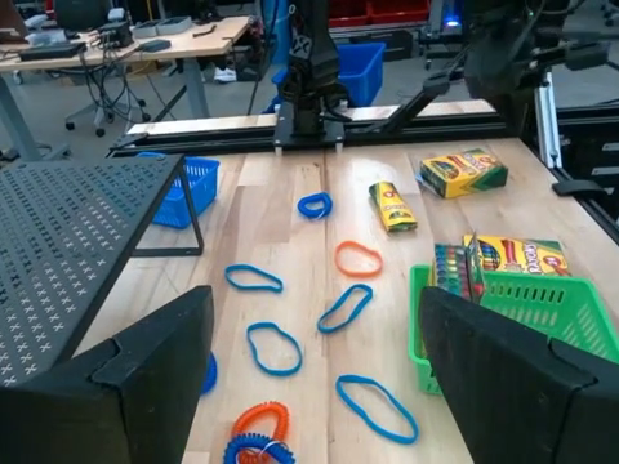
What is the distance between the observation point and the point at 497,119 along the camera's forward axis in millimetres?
755

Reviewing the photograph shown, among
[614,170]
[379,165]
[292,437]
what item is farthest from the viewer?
[614,170]

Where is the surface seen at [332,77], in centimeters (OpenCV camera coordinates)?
(3.6, -25.3, 69.1)

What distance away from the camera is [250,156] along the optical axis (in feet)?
2.452

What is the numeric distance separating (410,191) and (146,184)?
0.380 m

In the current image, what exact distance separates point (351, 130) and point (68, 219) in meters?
0.519

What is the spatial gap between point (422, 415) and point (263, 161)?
50.3 centimetres

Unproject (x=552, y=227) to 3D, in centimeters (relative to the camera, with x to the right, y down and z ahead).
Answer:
(29.9, -0.6, 53.4)

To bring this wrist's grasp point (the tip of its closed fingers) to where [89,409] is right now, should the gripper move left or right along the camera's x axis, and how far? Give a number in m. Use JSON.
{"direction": "left", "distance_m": 0.030}

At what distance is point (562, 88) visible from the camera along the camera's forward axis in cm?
309.7

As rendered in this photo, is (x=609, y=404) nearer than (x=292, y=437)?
Yes

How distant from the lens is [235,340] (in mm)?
415

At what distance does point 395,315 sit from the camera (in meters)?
0.431

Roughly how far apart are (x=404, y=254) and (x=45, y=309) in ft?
1.239

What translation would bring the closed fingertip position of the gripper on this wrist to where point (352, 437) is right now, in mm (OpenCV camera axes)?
(31, 143, 221)

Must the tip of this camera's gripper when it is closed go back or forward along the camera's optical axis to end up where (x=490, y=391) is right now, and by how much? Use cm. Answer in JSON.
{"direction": "back", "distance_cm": 3.1}

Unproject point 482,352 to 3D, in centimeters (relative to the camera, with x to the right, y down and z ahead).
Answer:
(3.3, 2.3, 8.1)

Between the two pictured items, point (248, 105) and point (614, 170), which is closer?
point (614, 170)

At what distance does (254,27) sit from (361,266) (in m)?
2.185

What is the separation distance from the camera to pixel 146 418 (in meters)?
0.065

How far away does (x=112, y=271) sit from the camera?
29.8cm

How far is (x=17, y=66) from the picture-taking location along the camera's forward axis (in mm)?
1795

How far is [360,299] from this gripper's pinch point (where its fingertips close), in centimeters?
35.0

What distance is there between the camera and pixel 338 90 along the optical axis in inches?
29.25

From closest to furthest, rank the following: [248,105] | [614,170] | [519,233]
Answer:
[519,233], [614,170], [248,105]

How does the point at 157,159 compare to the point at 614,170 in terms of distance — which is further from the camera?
the point at 614,170

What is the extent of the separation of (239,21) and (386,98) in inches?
51.89
